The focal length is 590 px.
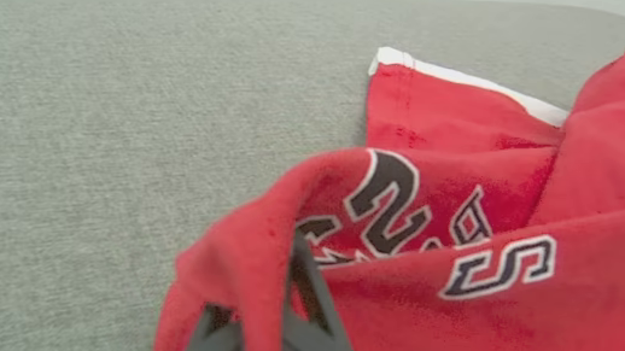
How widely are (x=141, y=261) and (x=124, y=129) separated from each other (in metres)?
0.064

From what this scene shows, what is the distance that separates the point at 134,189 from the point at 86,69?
79 mm

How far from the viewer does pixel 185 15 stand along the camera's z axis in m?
0.310

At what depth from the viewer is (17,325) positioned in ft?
0.423

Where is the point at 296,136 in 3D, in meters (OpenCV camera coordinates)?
(-0.007, -0.015, 0.230)

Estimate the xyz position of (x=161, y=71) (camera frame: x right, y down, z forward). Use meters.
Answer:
(-0.064, -0.044, 0.246)

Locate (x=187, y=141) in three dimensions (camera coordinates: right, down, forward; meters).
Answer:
(-0.045, -0.012, 0.207)

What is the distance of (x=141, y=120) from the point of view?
0.690ft

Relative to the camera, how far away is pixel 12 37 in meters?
0.239

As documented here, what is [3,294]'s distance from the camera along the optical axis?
134 millimetres

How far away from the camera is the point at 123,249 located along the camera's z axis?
0.158 meters

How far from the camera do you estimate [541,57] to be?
385 mm

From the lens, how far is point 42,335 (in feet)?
0.424

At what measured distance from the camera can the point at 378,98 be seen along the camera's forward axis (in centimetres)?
26.2
